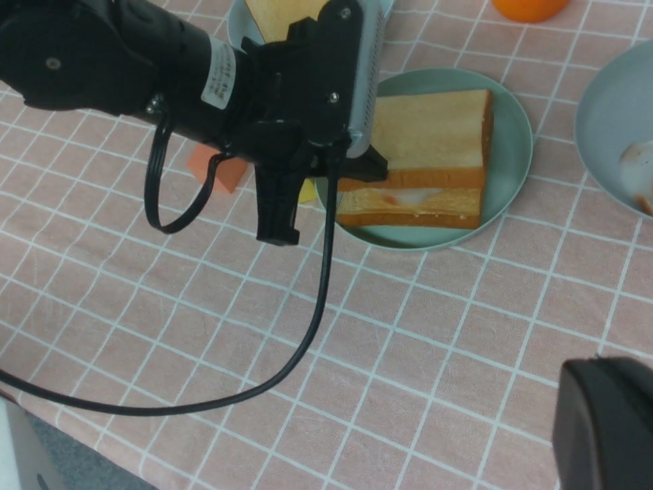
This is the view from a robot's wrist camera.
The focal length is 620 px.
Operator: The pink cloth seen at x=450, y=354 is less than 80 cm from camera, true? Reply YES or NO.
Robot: YES
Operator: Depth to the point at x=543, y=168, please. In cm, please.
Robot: 49.6 cm
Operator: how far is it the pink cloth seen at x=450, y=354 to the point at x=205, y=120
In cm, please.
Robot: 24.0 cm
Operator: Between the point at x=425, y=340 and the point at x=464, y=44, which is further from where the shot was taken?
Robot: The point at x=464, y=44
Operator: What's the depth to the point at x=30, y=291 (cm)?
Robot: 60.7 cm
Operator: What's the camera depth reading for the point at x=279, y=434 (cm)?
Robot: 46.0 cm
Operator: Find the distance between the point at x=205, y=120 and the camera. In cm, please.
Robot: 34.3 cm
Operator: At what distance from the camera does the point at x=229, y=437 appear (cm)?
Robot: 47.1 cm
